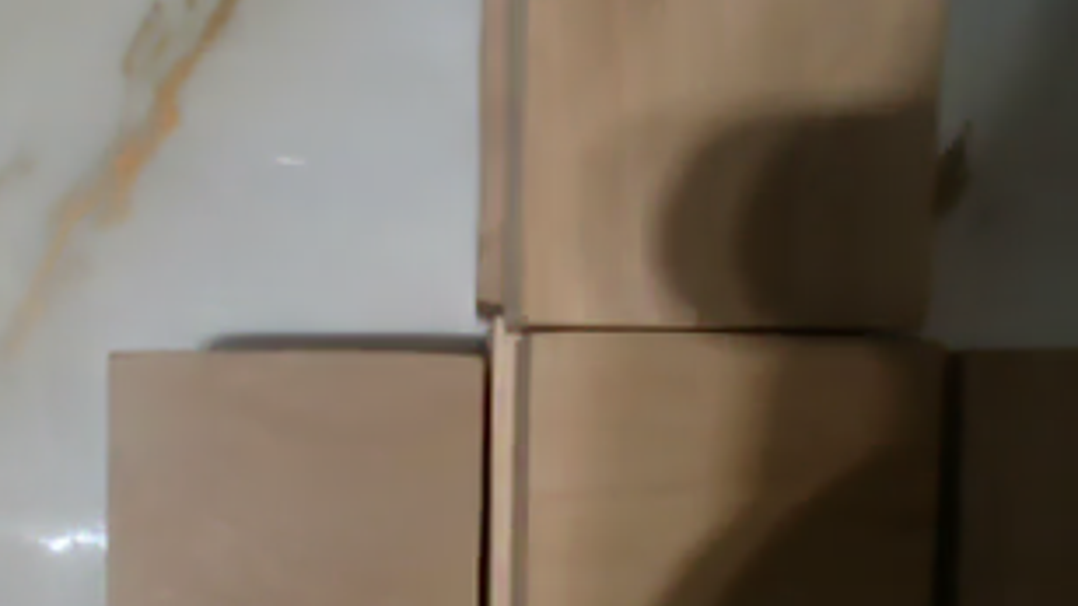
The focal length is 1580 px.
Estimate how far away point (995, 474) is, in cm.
19.4
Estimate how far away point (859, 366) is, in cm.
19.3
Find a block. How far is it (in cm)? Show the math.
Location: (733, 61)
Opposite edges: (521, 110), (937, 114)
Span in the image = √((937 − 521)² + (114 − 110)²) = 416 px
Physical span ≈ 4.9 cm
Distance = focal length × physical span ÷ span in the image = 1580 × 4.9 ÷ 416 = 18.6 cm
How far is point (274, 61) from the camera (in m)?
0.29
